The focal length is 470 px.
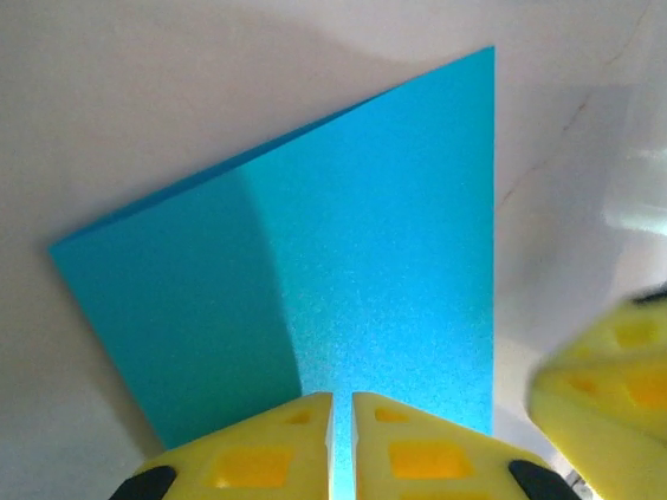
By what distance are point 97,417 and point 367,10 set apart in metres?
0.078

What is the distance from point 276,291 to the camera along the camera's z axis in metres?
0.084

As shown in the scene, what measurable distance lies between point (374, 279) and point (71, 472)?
0.210ft

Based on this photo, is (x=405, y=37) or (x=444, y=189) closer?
(x=405, y=37)

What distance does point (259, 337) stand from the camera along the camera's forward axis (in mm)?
85

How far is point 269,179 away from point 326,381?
0.049 metres

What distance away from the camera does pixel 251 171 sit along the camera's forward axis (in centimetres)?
7.3

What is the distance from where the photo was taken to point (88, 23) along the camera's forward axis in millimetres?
53

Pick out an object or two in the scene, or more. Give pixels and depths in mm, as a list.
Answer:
- paper (368, 232): 96 mm

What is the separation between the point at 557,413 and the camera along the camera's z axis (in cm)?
11.4

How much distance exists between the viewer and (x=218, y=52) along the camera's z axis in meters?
0.064

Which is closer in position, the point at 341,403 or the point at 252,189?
the point at 252,189

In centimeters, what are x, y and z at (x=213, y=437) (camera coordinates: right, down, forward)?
(-1.9, 2.9, 7.2)

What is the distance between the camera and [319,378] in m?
0.100

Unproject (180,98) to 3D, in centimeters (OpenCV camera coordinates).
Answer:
(-2.1, -2.1, 6.3)

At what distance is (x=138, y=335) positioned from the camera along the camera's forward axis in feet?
0.226

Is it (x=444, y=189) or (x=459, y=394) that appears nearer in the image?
(x=444, y=189)
